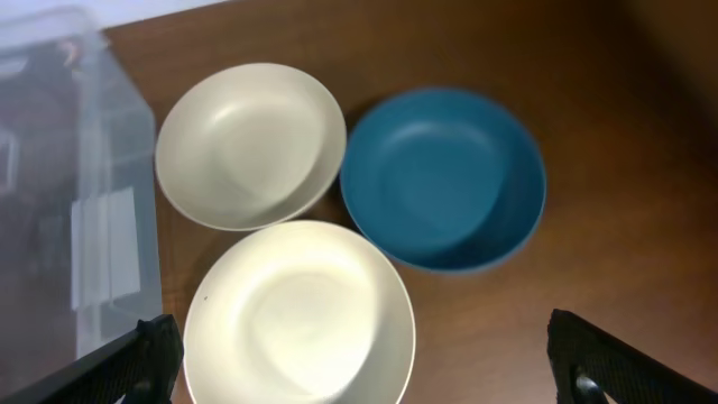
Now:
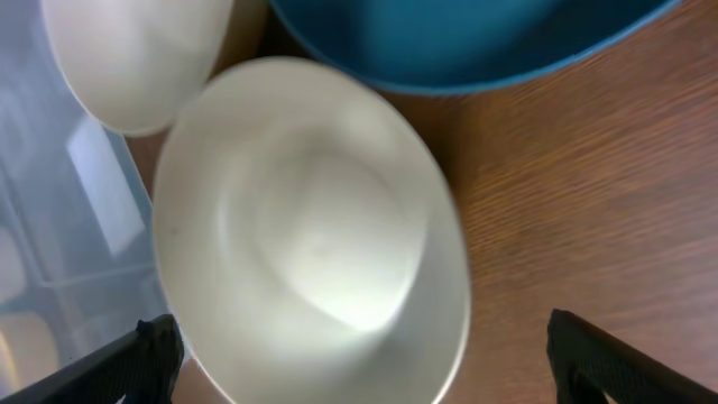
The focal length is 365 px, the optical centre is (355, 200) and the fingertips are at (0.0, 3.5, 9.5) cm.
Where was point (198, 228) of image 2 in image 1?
[222, 301]
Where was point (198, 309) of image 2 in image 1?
[200, 359]
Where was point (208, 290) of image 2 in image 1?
[210, 347]
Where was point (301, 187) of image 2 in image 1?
[301, 295]
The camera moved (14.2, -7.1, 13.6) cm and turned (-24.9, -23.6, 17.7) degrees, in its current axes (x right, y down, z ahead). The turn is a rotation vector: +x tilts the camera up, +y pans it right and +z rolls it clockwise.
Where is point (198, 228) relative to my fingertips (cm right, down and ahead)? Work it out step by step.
Match in image 1: (222, 301)
Lens distortion: small
With the camera's turn undone = (222, 301) rotated by (24.9, 23.6, -17.7) degrees = (389, 149)
Disparity in x = 389 − 198 = 191 px
Pixels from centre = 389 − 355 = 34 px
Depth = (focal length × move right − pixels from centre × move ahead) ÷ disparity = (365 × 14.2 − 34 × 13.6) ÷ 191 = (5183 − 462.4) ÷ 191 = 4720.6 ÷ 191 = 24.7 cm
Right of the camera = (x − centre x) × depth ÷ focal length = (198 − 355) × 24.7 ÷ 365 = -10.6 cm
Down from the camera = (y − centre y) × depth ÷ focal length = (228 − 200) × 24.7 ÷ 365 = 1.9 cm
Offset = (right, down, depth) − fingertips = (-10.6, 1.9, 24.7) − (0.0, 3.5, 9.5) = (-10.6, -1.6, 15.2) cm
If I closed now, would that point be between the fingertips? no
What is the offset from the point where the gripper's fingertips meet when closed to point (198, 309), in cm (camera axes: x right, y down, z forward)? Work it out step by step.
Match in image 1: (200, 359)
Lens distortion: small
With the camera's turn undone = (200, 359) rotated by (24.9, 23.6, -17.7) degrees = (389, 199)
Disparity in x = 389 − 198 = 191 px
Pixels from centre = 389 − 355 = 34 px
Depth = (focal length × move right − pixels from centre × move ahead) ÷ disparity = (365 × 14.2 − 34 × 13.6) ÷ 191 = (5183 − 462.4) ÷ 191 = 4720.6 ÷ 191 = 24.7 cm
Right of the camera ≈ -10.8 cm
Down from the camera ≈ 7.4 cm
Offset = (right, down, depth) − fingertips = (-10.8, 7.4, 24.7) − (0.0, 3.5, 9.5) = (-10.8, 3.9, 15.2) cm
If I closed now, would that point be between the fingertips? no
